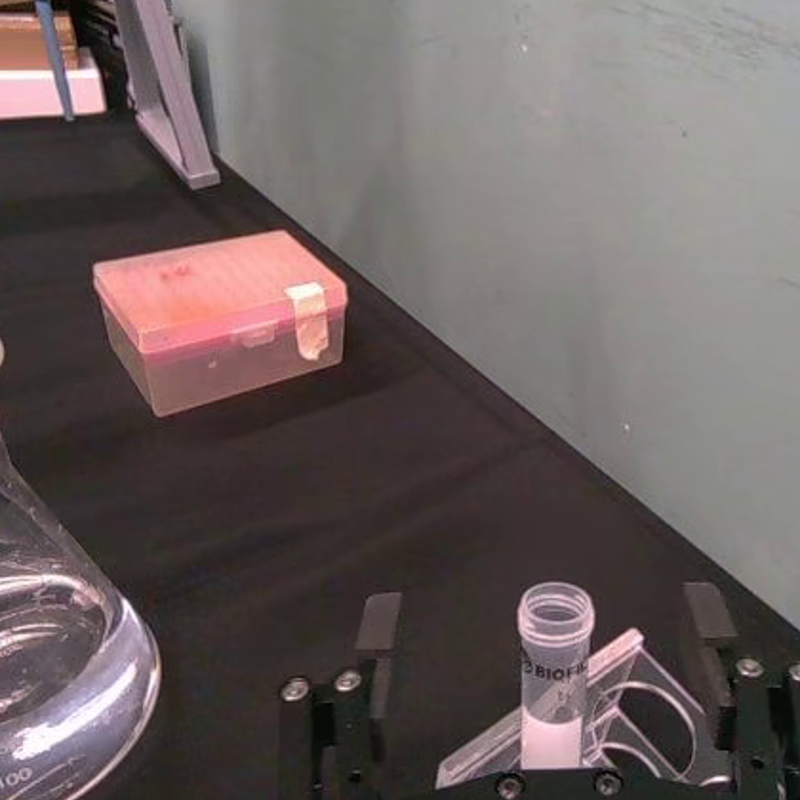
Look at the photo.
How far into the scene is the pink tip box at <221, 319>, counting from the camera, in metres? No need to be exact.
0.38 metres
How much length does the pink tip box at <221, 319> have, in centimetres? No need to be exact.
13 centimetres
